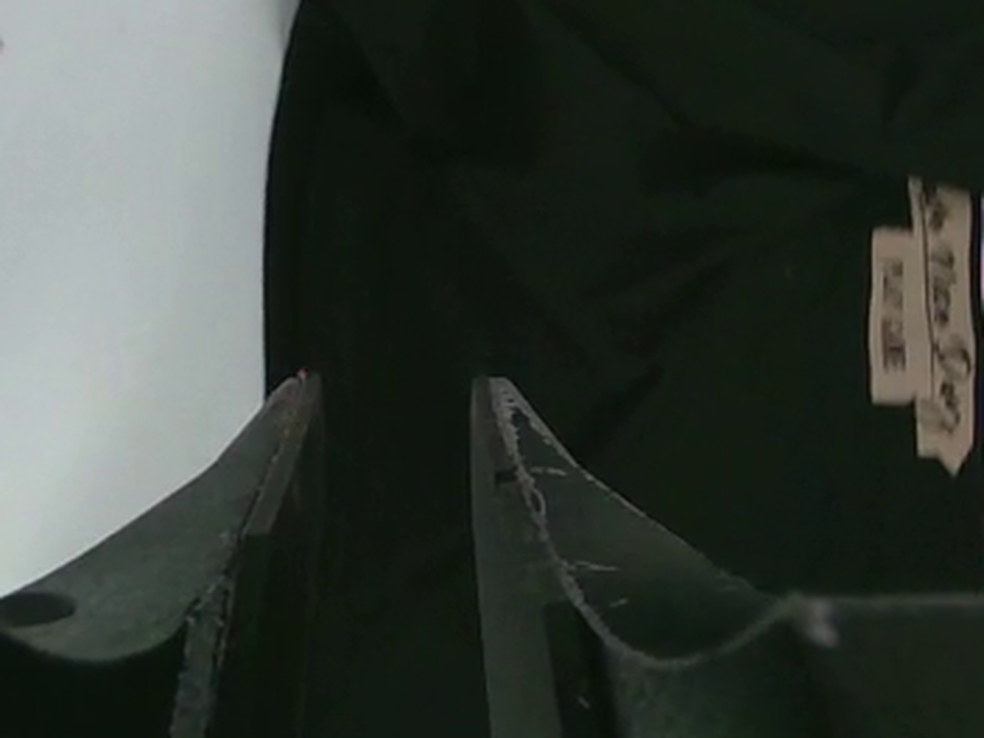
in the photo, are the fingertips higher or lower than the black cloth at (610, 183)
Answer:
In the photo, the fingertips appear lower than the black cloth at (610, 183).
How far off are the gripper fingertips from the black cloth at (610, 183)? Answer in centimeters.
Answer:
The gap is 21.2 cm.
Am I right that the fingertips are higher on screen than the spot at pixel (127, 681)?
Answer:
Yes.
